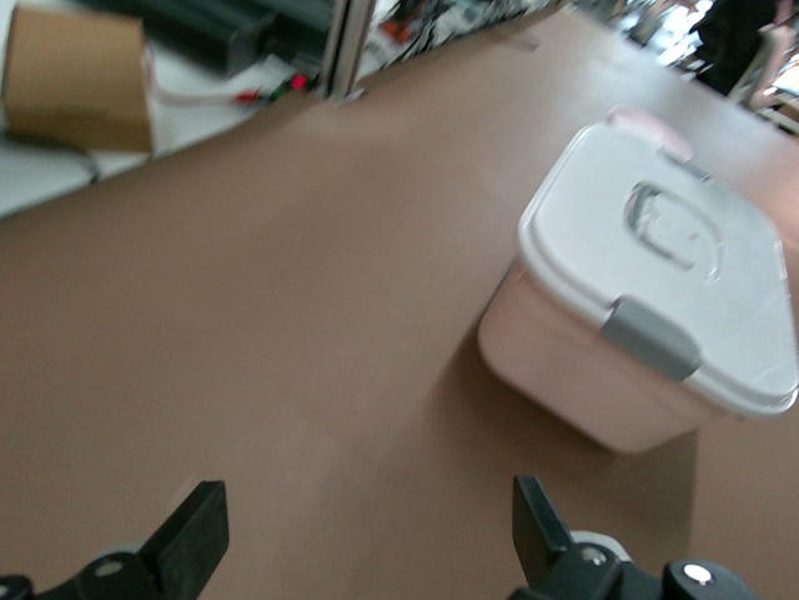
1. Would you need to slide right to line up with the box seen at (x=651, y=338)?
Yes.
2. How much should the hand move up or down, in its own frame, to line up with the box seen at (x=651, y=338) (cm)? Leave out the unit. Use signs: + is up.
2.7
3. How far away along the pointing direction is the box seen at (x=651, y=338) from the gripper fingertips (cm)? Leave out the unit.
15.6
